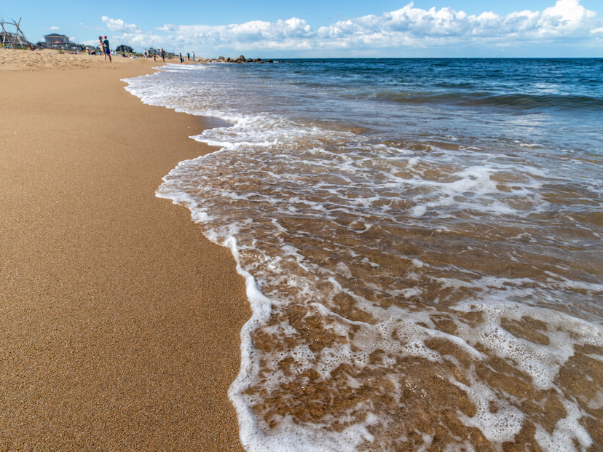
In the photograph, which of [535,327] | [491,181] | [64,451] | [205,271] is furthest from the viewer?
[491,181]

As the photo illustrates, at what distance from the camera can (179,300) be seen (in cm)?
246

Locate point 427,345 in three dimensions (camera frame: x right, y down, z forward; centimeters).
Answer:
(79, 75, 211)

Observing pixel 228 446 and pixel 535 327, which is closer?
pixel 228 446

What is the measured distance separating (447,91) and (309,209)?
17.0 metres

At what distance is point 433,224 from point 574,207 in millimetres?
1900

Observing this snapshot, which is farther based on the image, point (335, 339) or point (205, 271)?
point (205, 271)

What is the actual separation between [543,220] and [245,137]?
5.62 meters

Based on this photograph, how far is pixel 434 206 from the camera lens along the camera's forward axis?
400 cm

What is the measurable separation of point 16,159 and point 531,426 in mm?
6028

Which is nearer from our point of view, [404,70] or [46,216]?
[46,216]

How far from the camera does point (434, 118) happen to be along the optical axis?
398 inches

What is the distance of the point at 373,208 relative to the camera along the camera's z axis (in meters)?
3.96

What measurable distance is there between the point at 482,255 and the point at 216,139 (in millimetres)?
5689

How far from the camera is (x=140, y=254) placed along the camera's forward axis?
9.53ft

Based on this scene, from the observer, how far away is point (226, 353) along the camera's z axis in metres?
2.07

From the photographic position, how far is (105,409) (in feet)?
5.57

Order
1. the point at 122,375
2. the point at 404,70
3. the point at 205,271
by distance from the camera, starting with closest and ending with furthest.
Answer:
the point at 122,375
the point at 205,271
the point at 404,70

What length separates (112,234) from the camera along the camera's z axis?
10.4 feet

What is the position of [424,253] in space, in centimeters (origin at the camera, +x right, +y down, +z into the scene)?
(112, 25, 303)

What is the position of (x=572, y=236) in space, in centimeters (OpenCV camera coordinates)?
(276, 10, 332)

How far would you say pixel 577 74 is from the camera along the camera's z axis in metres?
29.9

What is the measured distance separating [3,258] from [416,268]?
3241mm
